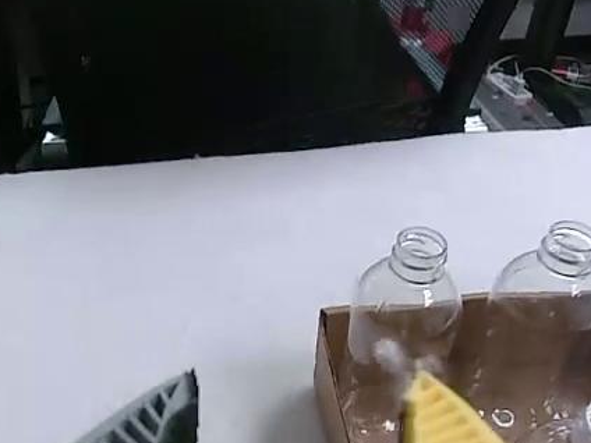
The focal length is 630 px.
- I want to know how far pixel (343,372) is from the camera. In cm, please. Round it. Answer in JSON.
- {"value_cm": 28}
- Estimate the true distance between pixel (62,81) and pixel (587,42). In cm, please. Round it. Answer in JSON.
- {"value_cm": 203}
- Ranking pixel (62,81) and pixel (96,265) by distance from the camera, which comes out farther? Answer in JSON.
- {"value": "pixel (62,81)"}
